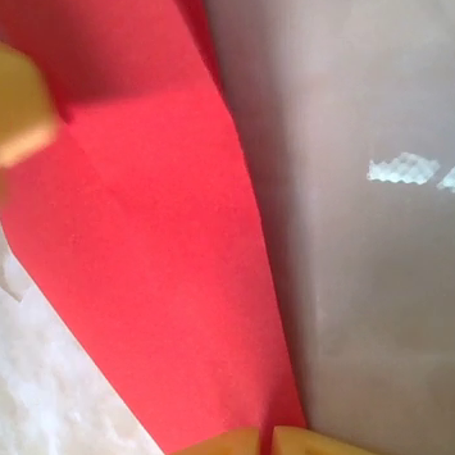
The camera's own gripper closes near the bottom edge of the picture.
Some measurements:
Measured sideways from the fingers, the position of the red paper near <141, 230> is 26 millimetres to the left.
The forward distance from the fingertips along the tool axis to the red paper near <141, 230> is 26 millimetres.
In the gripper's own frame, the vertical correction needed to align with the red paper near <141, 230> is 34 millimetres up.
